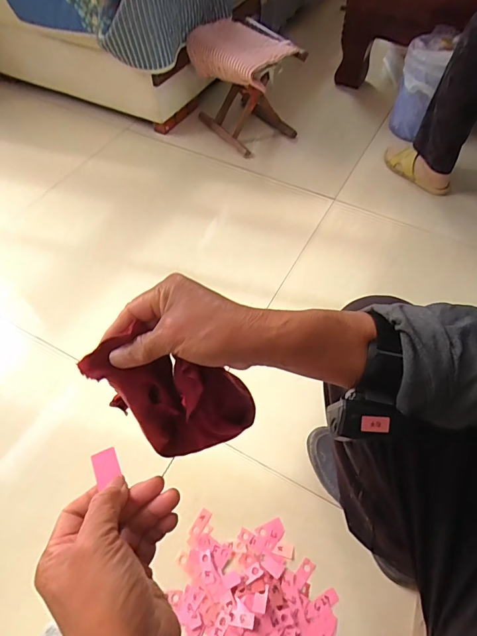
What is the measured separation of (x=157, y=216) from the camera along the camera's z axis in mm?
1136

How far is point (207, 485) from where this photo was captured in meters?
0.761

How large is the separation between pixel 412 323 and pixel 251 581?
559mm

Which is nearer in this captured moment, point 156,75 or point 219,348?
point 219,348

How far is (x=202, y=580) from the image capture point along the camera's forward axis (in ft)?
2.149

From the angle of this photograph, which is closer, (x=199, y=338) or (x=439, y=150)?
(x=199, y=338)

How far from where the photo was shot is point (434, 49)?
3.790 ft

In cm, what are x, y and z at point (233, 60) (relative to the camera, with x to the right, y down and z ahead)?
(-1.4, -72.3, 110.0)

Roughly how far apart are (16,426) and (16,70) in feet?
4.253

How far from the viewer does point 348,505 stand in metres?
0.622

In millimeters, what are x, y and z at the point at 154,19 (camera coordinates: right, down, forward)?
(-235, -838, 1099)

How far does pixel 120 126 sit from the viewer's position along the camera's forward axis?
143.3 centimetres

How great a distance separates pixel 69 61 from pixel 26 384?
1074 millimetres

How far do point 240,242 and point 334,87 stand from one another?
0.876 m

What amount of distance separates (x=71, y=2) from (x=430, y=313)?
53.02 inches

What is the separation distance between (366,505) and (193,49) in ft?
4.447

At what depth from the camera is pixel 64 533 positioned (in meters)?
0.285

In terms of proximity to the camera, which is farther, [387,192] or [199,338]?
[387,192]

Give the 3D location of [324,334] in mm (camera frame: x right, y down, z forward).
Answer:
(68, 13, 310)

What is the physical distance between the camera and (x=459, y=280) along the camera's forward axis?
1048mm

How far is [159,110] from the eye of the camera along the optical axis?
1.321 meters
